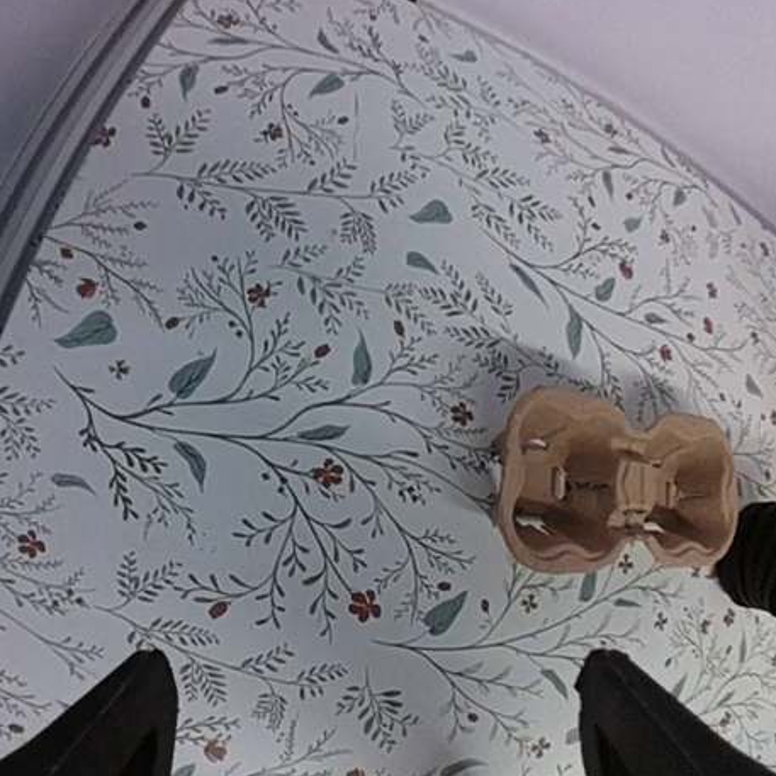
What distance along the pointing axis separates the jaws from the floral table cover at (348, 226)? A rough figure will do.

The floral table cover at (348, 226) is 29 centimetres ahead.

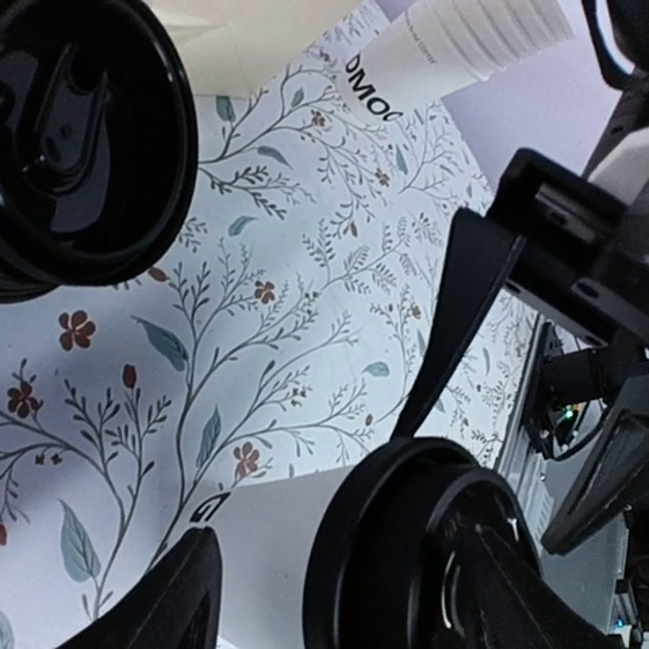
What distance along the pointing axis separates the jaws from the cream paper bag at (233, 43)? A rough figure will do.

The cream paper bag at (233, 43) is 19 centimetres ahead.

